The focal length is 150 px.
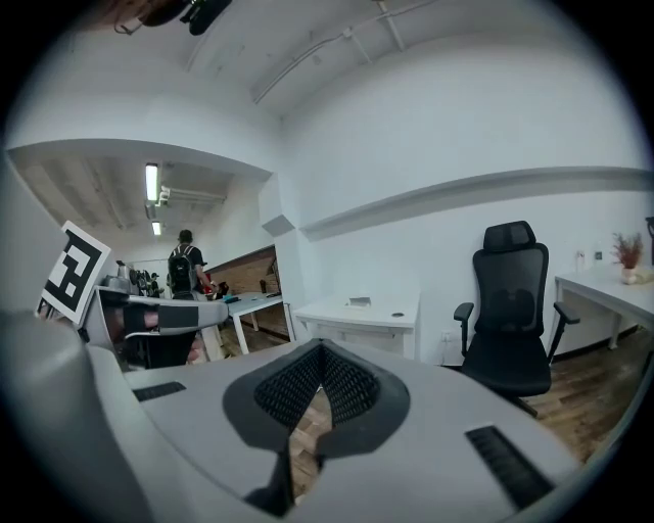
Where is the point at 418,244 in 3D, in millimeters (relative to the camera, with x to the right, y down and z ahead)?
(692, -128, 1065)

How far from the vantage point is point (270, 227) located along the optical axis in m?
1.627

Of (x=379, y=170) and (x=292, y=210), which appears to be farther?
(x=292, y=210)

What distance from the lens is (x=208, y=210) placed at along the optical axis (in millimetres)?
3547

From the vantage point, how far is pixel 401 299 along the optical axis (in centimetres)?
97.0

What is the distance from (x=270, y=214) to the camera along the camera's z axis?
1.532 m

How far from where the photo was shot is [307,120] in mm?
1368

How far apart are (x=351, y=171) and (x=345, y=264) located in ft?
2.692

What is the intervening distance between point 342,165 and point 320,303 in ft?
3.857

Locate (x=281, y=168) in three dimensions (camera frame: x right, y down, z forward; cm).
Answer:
(-49.3, -101.9, 149.6)

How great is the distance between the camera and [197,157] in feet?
3.202

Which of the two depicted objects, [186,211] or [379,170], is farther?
[186,211]

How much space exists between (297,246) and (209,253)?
138.52 inches

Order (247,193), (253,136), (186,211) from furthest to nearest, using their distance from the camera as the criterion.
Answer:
(186,211), (247,193), (253,136)

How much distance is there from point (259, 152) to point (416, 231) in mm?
1693

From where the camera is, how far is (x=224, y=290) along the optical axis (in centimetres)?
289.5

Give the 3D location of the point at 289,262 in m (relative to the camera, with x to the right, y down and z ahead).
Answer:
(-0.398, 0.005, 1.629)

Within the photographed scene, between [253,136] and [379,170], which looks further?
[253,136]

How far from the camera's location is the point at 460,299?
90.5 centimetres

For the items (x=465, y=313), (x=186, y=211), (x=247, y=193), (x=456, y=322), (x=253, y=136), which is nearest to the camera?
(x=465, y=313)

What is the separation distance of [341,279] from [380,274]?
0.388 m

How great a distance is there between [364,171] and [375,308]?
1021 millimetres

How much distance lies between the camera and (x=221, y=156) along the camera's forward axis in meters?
1.065
